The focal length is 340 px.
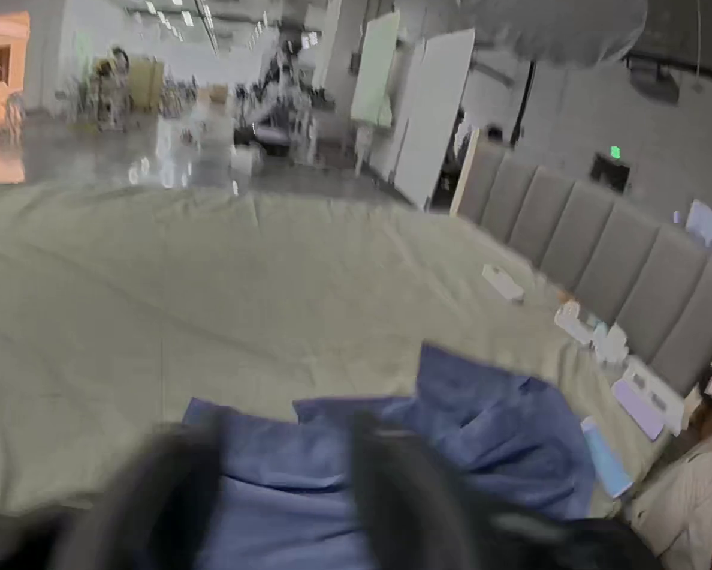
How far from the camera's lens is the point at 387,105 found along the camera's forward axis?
3686mm

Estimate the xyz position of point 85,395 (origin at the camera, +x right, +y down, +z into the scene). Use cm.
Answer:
(-28.9, 13.0, 28.1)

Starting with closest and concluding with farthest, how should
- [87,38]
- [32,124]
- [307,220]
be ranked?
[307,220] < [32,124] < [87,38]

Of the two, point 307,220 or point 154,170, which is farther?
point 154,170

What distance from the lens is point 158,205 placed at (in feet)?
2.526

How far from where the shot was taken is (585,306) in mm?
898

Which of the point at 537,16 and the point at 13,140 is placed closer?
the point at 537,16

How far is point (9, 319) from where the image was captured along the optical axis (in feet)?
0.997

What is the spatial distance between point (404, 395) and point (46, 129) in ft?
20.211

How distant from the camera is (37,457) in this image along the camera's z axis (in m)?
0.197

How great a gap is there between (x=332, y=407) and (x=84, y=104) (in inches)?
265.97

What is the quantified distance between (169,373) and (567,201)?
1.123 metres

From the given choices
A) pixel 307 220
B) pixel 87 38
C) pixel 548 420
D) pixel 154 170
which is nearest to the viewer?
pixel 548 420

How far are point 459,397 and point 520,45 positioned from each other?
1.445 m

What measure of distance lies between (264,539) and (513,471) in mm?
306

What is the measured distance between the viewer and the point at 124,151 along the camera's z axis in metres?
3.038

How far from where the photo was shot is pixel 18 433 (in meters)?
0.203

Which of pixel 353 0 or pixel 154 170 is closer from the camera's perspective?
pixel 154 170

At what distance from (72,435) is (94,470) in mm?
49

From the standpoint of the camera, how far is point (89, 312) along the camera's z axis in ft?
1.256

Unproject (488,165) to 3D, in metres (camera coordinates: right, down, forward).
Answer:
(0.529, -0.444, 1.226)

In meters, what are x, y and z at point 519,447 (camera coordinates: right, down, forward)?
(0.224, 0.213, 0.396)

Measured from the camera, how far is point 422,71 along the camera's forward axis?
3.181m
